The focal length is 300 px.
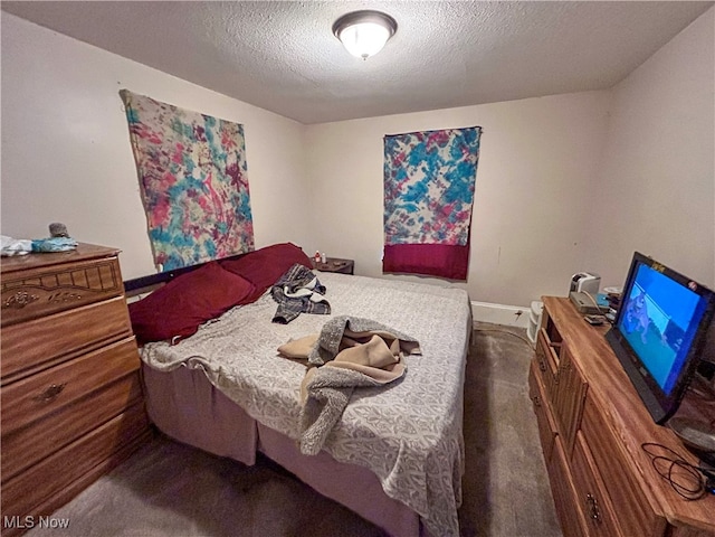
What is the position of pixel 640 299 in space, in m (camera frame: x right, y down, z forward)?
(1.21, 0.13, 1.28)

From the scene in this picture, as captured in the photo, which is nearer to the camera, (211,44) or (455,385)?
(455,385)

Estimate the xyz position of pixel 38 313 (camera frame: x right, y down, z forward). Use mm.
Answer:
(-1320, 187, 1234)

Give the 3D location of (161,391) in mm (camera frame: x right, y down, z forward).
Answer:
(-1083, 675, 1647)

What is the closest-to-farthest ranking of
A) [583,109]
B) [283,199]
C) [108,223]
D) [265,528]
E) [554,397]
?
[265,528] < [554,397] < [108,223] < [583,109] < [283,199]

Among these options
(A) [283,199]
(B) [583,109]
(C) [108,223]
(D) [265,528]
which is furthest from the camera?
(A) [283,199]

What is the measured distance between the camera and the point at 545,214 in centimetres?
286

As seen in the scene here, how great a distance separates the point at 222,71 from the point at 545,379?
2871 millimetres

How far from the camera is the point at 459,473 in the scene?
122 cm

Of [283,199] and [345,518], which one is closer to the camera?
[345,518]

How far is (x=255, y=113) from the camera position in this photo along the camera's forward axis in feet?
9.42

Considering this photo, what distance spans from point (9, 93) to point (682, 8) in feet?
10.4

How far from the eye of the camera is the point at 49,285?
4.09ft

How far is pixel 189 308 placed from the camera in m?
1.87

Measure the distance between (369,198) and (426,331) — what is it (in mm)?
2095

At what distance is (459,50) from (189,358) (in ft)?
7.47

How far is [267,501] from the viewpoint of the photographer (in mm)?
1398

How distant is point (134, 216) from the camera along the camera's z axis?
6.49 feet

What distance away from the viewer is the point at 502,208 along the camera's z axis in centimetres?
299

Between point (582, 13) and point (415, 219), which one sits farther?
point (415, 219)

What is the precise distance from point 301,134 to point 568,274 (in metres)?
3.29

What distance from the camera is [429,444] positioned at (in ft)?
3.39

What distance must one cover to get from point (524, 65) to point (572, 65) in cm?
32
